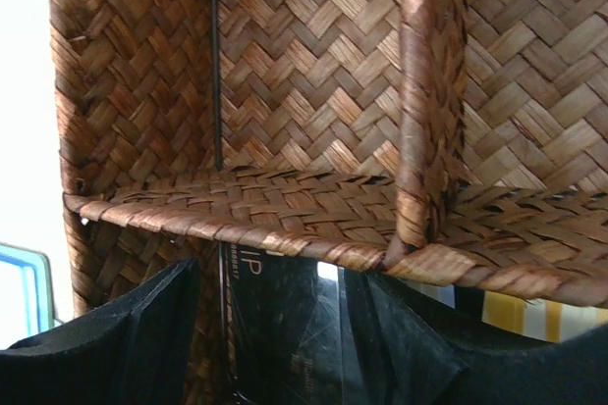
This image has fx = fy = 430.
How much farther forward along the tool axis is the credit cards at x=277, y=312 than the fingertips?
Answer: 0.4 in
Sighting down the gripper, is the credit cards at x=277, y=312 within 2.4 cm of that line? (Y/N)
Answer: N
